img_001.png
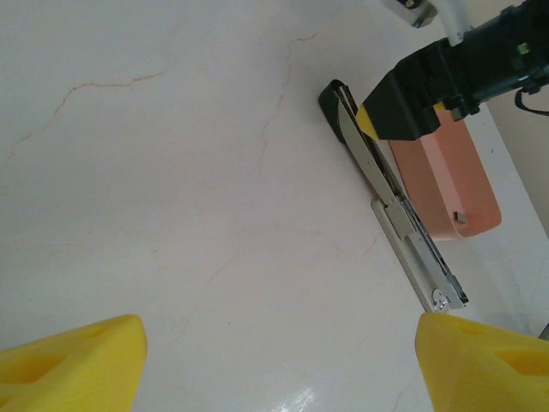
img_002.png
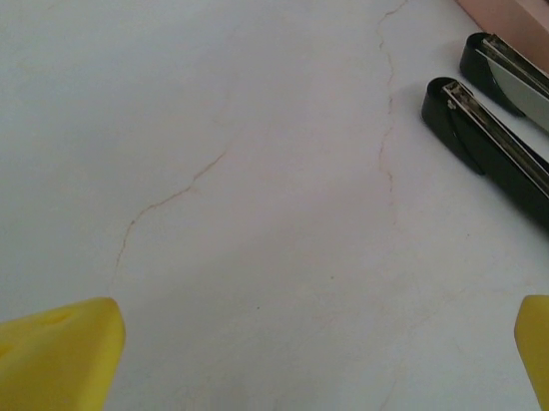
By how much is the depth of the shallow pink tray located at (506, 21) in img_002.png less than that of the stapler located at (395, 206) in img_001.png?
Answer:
5.6 centimeters
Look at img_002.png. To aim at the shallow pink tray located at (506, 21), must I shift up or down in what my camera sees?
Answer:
up
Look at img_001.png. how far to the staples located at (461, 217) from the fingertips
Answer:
~44.9 centimeters
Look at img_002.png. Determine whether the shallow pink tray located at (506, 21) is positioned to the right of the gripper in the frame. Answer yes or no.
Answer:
yes
